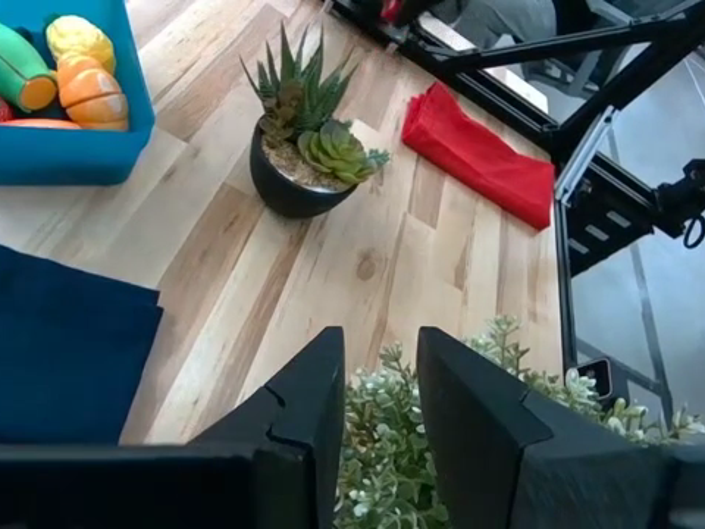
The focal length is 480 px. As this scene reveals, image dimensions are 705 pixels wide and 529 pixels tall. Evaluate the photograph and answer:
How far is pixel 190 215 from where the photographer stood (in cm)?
39.2

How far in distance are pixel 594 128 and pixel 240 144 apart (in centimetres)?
54.6

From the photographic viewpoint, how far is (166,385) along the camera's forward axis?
31.4 centimetres

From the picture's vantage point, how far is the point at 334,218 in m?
0.472

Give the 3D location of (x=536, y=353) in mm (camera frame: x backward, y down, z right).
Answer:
(-514, 96, 199)

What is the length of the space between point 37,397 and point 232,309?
14.1 cm

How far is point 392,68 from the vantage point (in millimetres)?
679

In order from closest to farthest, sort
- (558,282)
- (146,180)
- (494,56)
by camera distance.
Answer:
1. (146,180)
2. (558,282)
3. (494,56)

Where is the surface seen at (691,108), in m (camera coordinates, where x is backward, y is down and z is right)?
(-4.588, -1.503, 3.252)

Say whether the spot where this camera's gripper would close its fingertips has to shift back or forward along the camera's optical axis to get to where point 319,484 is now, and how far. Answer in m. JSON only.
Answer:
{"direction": "back", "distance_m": 0.046}

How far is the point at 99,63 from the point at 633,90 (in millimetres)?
679

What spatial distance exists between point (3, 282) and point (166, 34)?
1.059ft

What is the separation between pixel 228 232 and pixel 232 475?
1.251ft

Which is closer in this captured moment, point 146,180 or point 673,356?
point 146,180

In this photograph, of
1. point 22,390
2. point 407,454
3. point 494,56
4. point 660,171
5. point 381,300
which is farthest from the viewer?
point 660,171

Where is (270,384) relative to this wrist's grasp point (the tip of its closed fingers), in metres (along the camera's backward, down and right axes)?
(0.034, -0.001, -0.021)

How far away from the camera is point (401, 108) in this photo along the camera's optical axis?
25.14 inches

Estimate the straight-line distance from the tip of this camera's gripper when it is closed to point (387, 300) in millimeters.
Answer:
341

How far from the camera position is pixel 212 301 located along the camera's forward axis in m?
0.362

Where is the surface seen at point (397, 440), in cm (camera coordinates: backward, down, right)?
(-21.3, 7.9, 2.0)

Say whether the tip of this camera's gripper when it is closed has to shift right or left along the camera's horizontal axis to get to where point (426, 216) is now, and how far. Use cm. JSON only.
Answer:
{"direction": "right", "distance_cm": 7.6}

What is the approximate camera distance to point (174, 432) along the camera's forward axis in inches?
11.86

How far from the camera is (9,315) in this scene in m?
0.280

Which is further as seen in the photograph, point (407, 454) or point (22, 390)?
point (22, 390)

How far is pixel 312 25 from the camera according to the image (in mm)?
635

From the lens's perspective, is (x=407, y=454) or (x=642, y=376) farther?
(x=642, y=376)

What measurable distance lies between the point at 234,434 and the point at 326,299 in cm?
35.7
